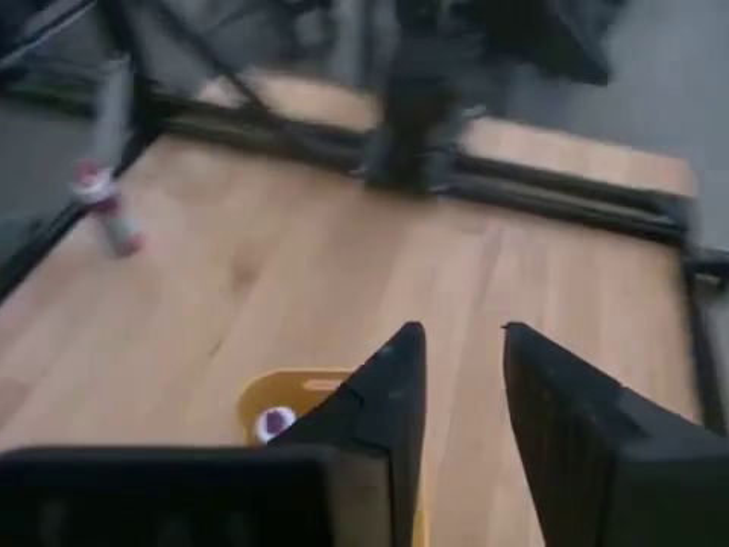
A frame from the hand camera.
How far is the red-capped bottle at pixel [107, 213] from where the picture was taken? It's roughly 0.535 metres from the lens.
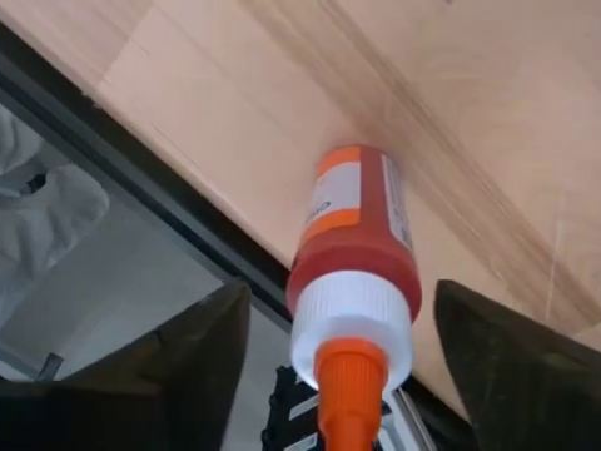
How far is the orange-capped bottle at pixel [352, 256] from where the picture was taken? It's roughly 0.087 metres from the lens.
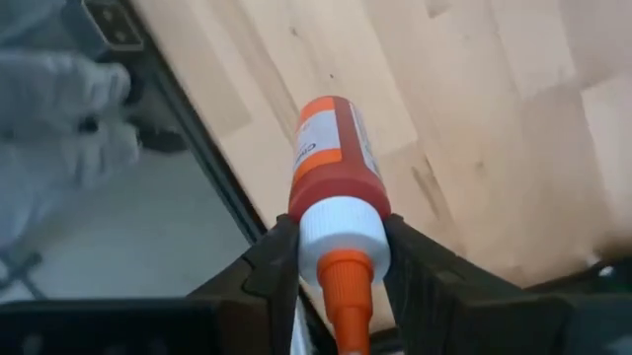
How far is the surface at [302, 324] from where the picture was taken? It's roughly 0.377 metres from the lens.
